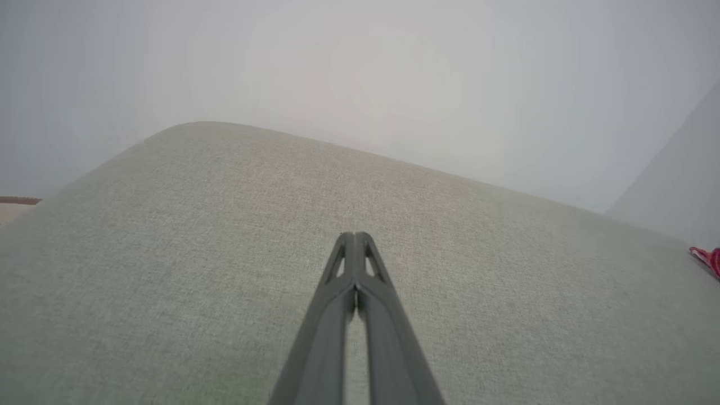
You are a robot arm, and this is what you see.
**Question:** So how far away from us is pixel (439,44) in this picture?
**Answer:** 508 millimeters.

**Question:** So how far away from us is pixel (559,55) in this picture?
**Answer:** 511 millimeters.

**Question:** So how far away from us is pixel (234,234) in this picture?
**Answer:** 230 millimeters.

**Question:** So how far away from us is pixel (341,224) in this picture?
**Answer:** 265 millimeters.

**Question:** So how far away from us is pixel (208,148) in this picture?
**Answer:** 338 millimeters.

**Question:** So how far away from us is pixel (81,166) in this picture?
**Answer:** 648 millimeters.

